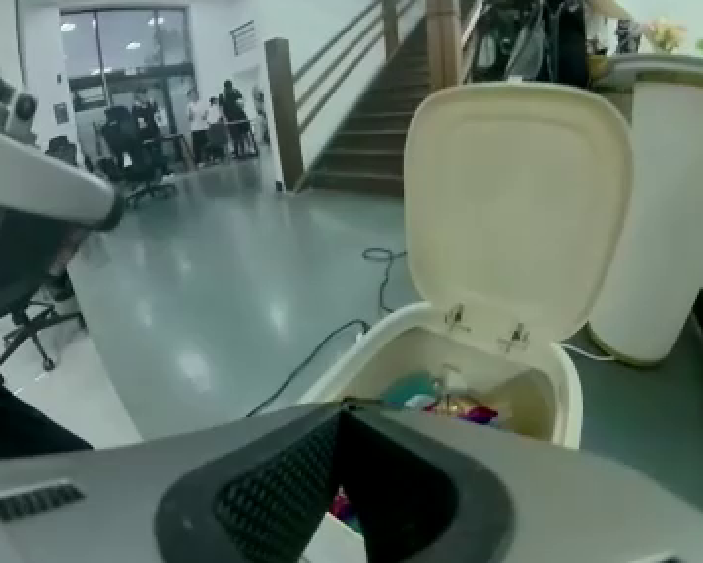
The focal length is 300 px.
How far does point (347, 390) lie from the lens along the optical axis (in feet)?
1.018

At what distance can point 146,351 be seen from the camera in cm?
93.0

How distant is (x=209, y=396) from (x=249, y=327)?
1.018ft

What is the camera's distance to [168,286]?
132.4cm

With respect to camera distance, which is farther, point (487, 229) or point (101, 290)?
point (101, 290)

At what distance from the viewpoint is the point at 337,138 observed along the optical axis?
9.237 feet

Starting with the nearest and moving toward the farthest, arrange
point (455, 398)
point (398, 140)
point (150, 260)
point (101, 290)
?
point (455, 398) < point (101, 290) < point (150, 260) < point (398, 140)

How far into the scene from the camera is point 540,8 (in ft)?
2.128

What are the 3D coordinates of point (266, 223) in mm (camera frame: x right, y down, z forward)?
(-587, -398, 1970)

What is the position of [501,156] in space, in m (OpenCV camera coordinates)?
(0.133, -0.107, 0.231)

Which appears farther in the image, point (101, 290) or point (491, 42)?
point (101, 290)

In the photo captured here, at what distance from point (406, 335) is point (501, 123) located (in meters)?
0.253

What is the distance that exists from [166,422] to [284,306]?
58.2 cm

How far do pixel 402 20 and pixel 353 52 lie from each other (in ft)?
4.493

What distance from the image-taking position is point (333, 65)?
2598 mm

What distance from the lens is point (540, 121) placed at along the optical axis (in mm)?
198

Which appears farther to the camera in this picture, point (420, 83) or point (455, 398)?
point (420, 83)

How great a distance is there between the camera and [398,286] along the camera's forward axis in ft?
3.886

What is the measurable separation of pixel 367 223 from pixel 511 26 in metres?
1.264

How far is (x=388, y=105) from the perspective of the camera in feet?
8.854

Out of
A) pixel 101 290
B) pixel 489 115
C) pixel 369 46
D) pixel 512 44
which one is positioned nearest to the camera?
pixel 489 115

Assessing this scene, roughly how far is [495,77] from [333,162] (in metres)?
1.884

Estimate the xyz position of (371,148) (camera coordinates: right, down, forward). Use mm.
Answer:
(182, -1185, 2481)
